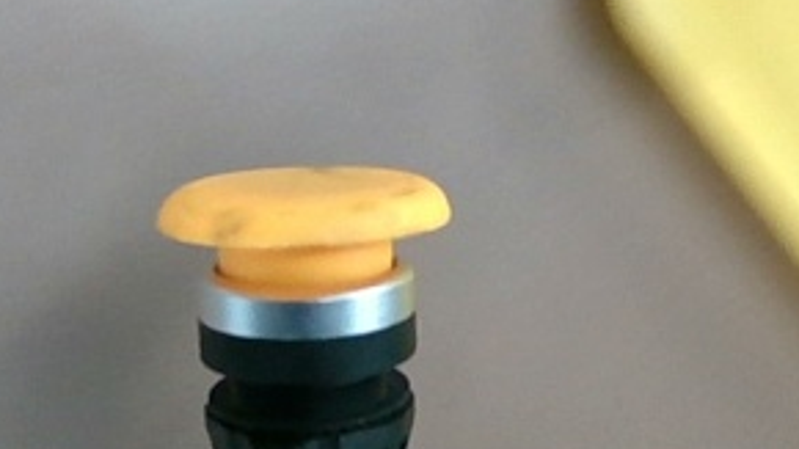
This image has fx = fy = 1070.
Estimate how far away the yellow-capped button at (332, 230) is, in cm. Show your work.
Physical span ≈ 3.4 cm
Opposite edges: (172, 237), (439, 226)
Span in pixels = √((439 − 172)² + (237 − 226)²) = 267 px
Distance from the camera = focal length × physical span / span in pixels = 1070 × 3.4 / 267 = 13.6 cm
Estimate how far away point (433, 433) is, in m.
0.32
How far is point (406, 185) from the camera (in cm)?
14.1
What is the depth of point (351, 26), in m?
0.30
